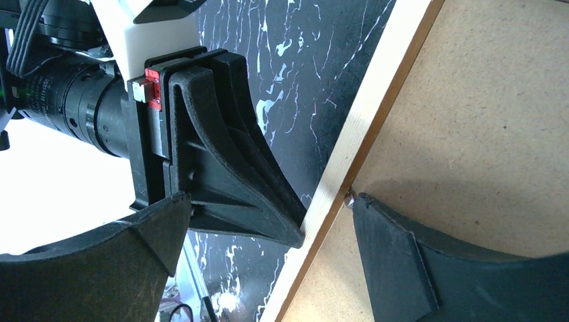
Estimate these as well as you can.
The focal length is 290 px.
Is the distance from the camera to the spot at (221, 249) greater than the distance to the spot at (253, 94)?
A: No
B: Yes
B
Estimate how far from the lens the spot at (520, 127) is.
A: 25 cm
B: 9 cm
C: 15 cm
D: 42 cm
B
Length of the straight line joining the spot at (520, 127) and the spot at (221, 249)?
A: 11 cm
B: 21 cm
C: 68 cm
D: 37 cm
D
Of the spot at (200, 174) and the spot at (422, 278), which one is farther from the camera?
A: the spot at (200, 174)
B: the spot at (422, 278)
A
How far from the camera would you say the spot at (374, 217) is?
A: 25 cm
B: 55 cm
C: 122 cm
D: 11 cm
D
The spot at (372, 239) is how far from the camera?
A: 12 cm
B: 7 cm
A
So how far is the spot at (372, 239) from the spot at (422, 278)?
A: 3 cm
B: 4 cm
B
